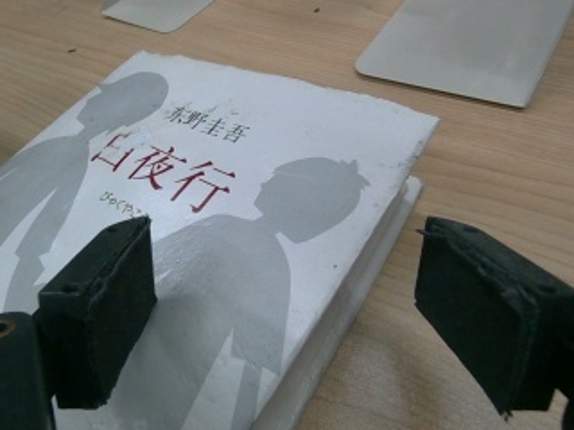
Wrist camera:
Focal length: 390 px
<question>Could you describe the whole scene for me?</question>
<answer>A worn white book with gray silhouettes of two people and red East Asian characters on its cover lies on a light wood-grain surface. Two dark, rough-edged gripper fingers reach in from the left and right of the view. Smooth, pale gray flat pieces are partly visible on the surface behind the book.</answer>
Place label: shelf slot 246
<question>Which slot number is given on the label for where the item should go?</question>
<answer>Slot 246</answer>
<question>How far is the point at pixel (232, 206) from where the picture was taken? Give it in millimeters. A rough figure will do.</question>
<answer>116 millimetres</answer>
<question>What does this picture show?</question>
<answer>It shows a robot gripper's dark fingers close to a white book lying on a wooden-looking tabletop.</answer>
